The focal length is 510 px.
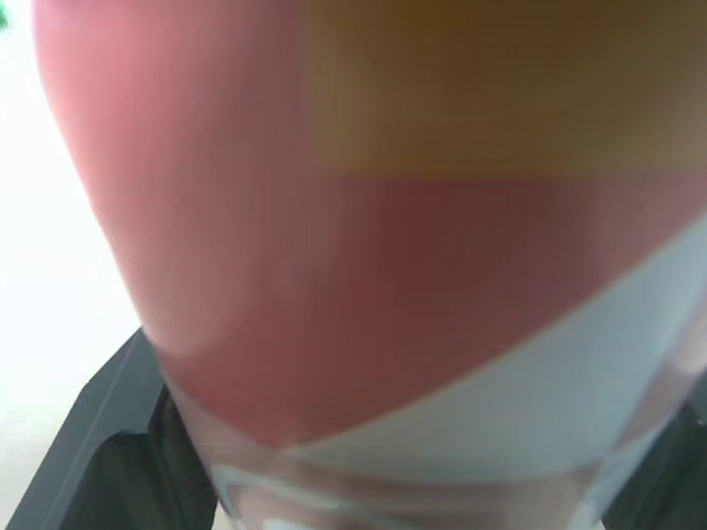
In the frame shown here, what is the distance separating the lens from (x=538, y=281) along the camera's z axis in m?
0.045

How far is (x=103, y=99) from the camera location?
5.5cm

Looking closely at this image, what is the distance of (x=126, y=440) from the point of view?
2.36 inches

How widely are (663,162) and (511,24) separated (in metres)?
0.018

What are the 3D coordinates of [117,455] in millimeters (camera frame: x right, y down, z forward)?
(-28, 23, 60)

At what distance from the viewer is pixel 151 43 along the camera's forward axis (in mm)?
47

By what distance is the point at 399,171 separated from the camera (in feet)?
0.134

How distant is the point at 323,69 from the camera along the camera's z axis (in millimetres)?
40

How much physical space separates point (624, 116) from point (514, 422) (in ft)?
0.096

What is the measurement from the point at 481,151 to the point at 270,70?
1.8cm

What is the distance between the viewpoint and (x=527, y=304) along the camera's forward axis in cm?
4.5

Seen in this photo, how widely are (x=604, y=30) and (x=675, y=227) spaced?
0.066 feet

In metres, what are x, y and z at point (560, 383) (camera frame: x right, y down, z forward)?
(0.020, 0.011, 0.050)

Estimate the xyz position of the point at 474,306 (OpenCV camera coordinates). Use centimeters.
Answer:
(1.0, 0.4, 4.5)

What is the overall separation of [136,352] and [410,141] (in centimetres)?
5.2

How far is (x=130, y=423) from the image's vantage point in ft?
0.197

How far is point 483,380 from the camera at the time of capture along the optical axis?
0.048 m
